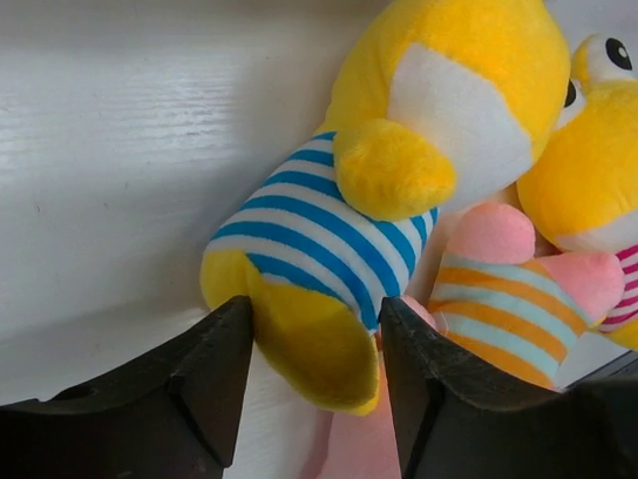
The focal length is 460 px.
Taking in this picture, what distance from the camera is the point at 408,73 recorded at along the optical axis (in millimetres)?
141

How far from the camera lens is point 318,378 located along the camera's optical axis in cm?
13.7

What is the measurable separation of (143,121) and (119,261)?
0.182 ft

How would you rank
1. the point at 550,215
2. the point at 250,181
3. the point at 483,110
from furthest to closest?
the point at 550,215
the point at 250,181
the point at 483,110

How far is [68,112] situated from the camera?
0.17 m

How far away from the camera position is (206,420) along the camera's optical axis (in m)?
0.09

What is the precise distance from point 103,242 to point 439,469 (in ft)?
0.50

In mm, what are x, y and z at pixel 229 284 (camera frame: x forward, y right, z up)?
(151, -29, -15)

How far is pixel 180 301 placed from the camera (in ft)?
0.64

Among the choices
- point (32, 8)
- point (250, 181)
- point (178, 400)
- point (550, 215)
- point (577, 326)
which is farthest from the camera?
point (550, 215)

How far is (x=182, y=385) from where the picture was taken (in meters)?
0.08

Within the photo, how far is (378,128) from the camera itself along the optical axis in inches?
5.61

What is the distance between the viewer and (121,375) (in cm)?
8.5

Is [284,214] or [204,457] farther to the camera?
[284,214]

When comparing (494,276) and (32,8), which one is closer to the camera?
(32,8)

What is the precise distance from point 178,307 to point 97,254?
0.126 ft

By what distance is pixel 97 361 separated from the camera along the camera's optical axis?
181 mm

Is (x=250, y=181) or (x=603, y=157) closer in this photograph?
(x=250, y=181)

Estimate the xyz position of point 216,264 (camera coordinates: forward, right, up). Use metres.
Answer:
(0.154, -0.034, -0.008)

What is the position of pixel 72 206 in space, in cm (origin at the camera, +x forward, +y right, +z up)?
(17.3, -9.2, 1.2)

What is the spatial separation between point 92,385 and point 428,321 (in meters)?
0.18
